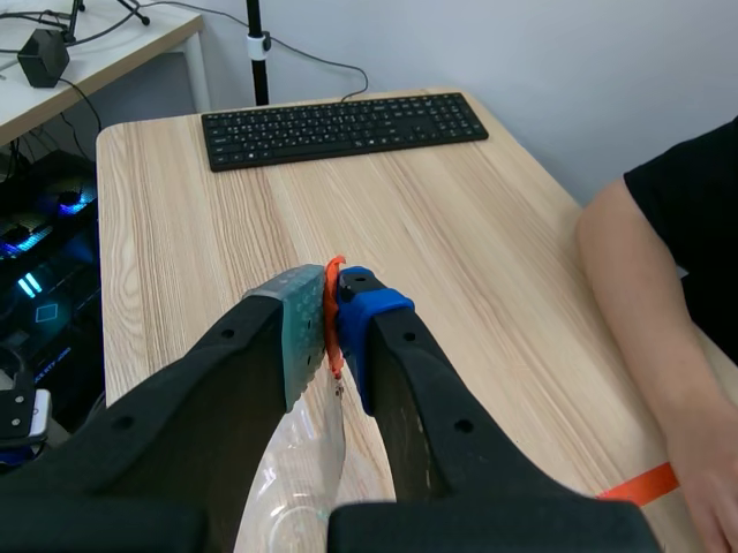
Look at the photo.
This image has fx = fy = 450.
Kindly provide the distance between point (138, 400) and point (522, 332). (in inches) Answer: 17.6 in
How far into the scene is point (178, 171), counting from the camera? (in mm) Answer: 585 mm
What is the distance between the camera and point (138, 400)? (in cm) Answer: 6.8 cm
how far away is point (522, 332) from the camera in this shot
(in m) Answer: 0.470 m
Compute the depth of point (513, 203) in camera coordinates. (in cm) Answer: 60.2 cm
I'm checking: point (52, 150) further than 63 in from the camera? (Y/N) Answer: N
